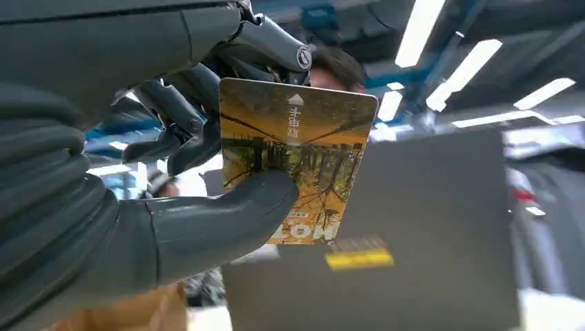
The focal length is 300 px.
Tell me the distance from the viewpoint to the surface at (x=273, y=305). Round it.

Its depth is about 35 cm.

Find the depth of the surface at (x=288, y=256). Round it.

Maybe 35 cm.

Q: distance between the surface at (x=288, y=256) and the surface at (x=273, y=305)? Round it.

It's about 6 cm.

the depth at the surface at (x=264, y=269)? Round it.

35 cm from the camera.

